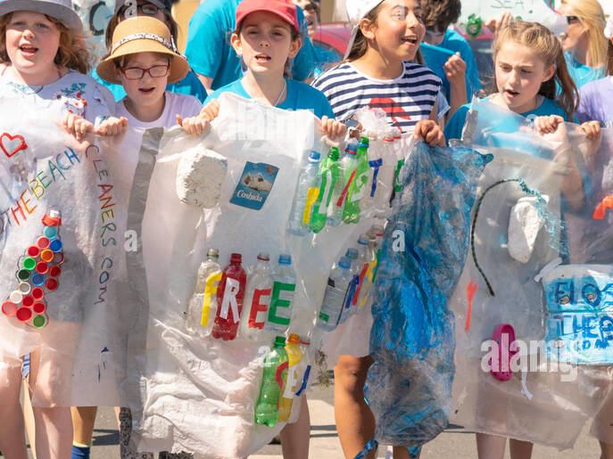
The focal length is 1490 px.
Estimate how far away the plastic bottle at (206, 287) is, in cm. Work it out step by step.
Endpoints: (212, 248), (198, 336)
Physical span ≈ 29.5 cm
Span in the image = √((212 - 198)² + (336 - 248)²) = 89 px
Distance = focal length · physical span / span in the image = 1490 · 29.5 / 89 = 493.9 cm
